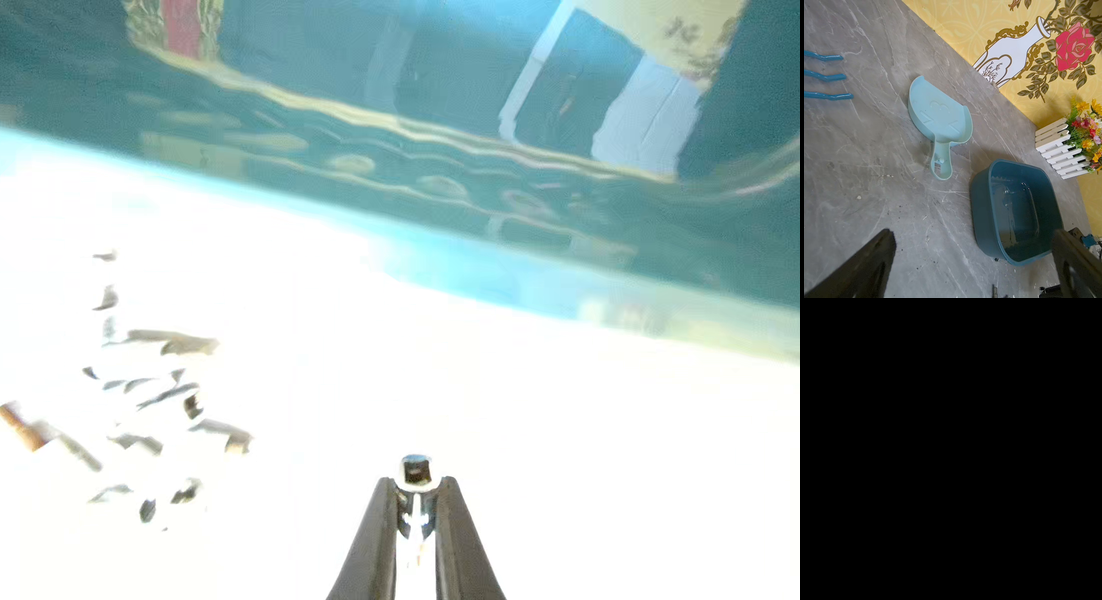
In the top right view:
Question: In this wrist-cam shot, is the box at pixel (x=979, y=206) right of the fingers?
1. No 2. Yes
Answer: 2

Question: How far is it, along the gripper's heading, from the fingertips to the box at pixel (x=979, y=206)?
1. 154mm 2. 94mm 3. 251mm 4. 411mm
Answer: 1

